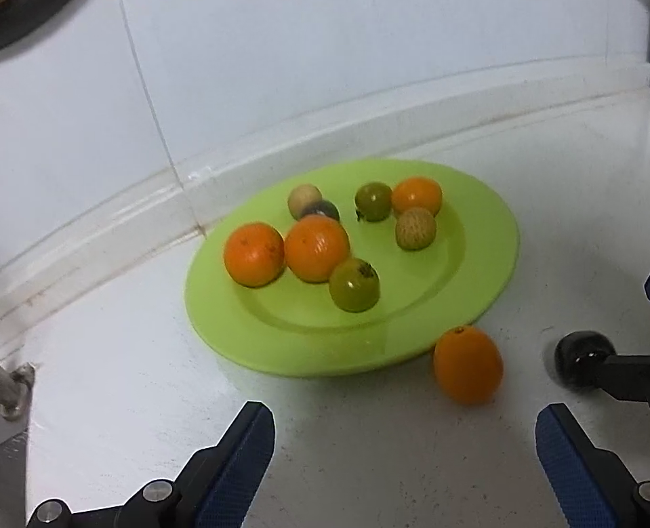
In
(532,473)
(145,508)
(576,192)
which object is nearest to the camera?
(145,508)

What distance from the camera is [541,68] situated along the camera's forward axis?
16.39 inches

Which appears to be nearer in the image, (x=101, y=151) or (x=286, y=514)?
(x=286, y=514)

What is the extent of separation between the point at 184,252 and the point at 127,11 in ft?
0.683

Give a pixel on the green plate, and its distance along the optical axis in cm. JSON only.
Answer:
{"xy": [478, 273], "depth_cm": 21.6}

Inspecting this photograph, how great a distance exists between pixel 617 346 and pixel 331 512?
0.527 feet

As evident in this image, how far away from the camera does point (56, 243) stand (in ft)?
1.045

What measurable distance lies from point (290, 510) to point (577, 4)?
0.597m

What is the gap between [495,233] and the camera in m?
0.237

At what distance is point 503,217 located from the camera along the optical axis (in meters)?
0.244

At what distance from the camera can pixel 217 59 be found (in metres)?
0.306

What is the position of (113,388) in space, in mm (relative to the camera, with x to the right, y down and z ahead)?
(-140, 75, 236)

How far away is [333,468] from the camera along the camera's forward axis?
0.539 ft

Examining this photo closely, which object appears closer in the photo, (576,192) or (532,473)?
(532,473)

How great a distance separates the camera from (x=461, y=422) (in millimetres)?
165

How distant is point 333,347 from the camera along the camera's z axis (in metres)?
0.201

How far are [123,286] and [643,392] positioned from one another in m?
0.357

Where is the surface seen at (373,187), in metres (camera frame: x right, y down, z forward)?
(0.033, -0.054, 0.287)
